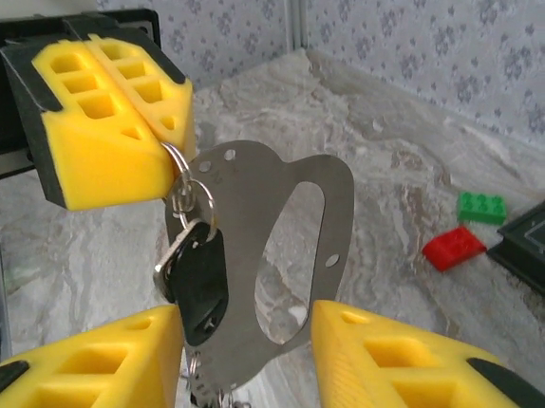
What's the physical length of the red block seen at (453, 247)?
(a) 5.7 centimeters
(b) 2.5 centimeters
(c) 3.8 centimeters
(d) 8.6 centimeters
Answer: a
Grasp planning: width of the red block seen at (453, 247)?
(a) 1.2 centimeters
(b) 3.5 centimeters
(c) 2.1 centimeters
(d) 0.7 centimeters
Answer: b
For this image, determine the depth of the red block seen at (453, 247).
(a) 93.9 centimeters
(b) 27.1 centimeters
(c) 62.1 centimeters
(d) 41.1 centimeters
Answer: d
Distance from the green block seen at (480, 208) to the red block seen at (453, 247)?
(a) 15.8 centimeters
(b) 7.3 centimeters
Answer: b
